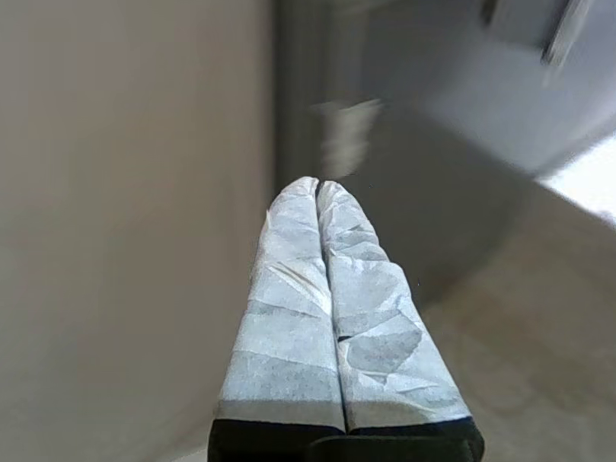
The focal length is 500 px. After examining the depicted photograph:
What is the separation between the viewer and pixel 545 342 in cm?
119.4

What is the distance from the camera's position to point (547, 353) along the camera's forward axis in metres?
1.18

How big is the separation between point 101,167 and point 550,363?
1070 millimetres

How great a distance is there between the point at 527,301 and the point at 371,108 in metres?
0.90

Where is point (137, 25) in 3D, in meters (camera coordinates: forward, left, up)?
(0.419, 0.148, 0.178)

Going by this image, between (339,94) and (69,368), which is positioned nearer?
(339,94)

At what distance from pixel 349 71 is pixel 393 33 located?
6.1 centimetres

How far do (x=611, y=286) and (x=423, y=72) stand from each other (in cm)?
101.1

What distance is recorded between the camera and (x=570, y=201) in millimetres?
1533

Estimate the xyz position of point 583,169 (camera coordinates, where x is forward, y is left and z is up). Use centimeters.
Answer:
(163.9, -87.0, 19.6)

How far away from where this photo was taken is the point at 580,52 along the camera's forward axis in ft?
2.80

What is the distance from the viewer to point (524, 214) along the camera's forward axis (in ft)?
4.84

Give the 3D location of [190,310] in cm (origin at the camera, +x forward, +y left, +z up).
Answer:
(73.8, 17.6, -11.8)

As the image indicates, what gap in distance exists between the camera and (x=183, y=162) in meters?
0.55

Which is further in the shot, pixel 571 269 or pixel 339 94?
pixel 571 269

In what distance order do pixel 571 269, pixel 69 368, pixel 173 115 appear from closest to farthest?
pixel 173 115 < pixel 69 368 < pixel 571 269

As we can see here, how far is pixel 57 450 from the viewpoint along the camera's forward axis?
751 mm

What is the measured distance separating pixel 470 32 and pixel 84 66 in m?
0.44

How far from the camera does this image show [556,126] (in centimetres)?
100.8

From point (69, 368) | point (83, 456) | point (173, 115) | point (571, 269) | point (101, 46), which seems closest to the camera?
point (101, 46)

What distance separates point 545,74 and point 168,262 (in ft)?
2.15

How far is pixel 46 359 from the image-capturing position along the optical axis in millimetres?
603

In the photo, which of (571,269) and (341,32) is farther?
(571,269)
